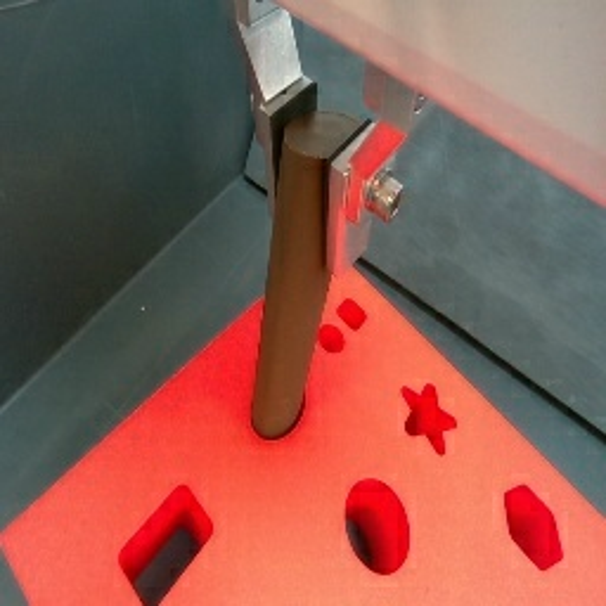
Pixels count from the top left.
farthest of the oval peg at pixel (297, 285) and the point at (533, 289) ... the point at (533, 289)
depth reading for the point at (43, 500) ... 16 centimeters
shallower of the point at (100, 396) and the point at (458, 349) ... the point at (100, 396)
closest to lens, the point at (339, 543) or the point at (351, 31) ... the point at (351, 31)
